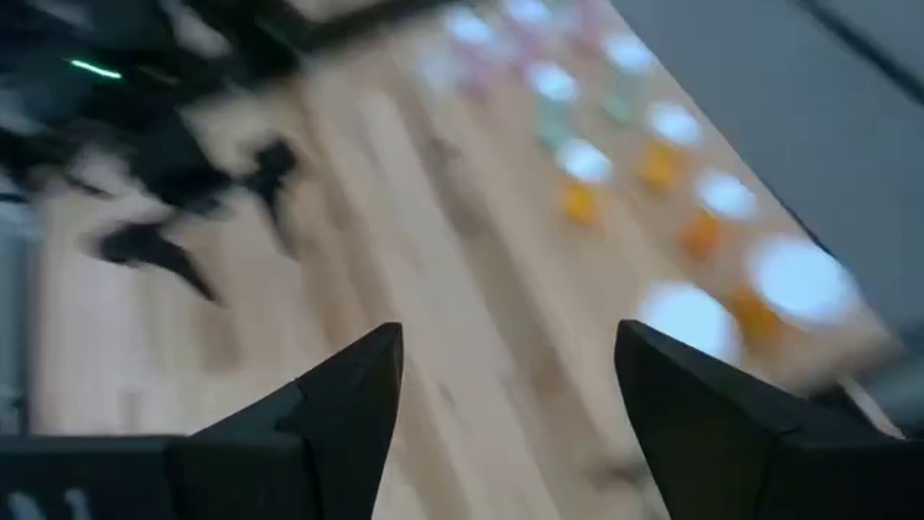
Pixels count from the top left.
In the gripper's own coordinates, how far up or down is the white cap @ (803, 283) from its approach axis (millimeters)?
42 down
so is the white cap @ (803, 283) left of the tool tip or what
no
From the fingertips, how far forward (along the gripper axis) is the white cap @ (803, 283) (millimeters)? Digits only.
132
